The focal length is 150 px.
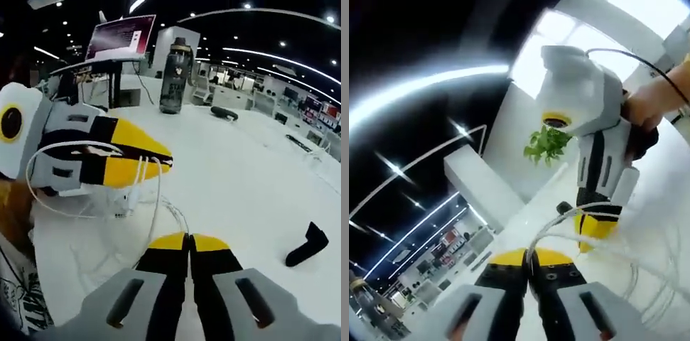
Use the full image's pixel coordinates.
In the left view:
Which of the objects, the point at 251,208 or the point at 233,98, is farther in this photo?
the point at 233,98

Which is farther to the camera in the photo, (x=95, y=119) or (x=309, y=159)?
(x=309, y=159)

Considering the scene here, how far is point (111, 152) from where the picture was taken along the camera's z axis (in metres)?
0.10

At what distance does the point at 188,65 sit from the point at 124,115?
23.6 cm

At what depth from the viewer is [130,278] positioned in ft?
0.18

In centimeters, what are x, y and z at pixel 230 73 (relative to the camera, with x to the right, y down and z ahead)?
(199.9, -341.3, 417.2)

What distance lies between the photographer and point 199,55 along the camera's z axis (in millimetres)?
4385

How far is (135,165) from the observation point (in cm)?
10.6

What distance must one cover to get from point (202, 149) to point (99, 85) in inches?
68.55

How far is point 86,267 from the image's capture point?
0.09m

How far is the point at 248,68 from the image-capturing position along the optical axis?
12.811ft

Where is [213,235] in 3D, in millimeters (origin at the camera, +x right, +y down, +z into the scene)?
(40, 64, 133)

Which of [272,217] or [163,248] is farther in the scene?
[272,217]

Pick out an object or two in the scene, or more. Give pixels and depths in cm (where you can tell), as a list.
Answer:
- dark bottle [173,76]: 37.4 cm
- black Velcro strap [305,245]: 9.2 cm
- table [247,184]: 20.7 cm
- wired earphones [132,198]

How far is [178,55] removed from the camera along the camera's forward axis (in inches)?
13.40

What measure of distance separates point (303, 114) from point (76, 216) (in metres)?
5.64

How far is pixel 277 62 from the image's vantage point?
3242mm

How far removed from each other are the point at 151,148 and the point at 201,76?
3567 mm
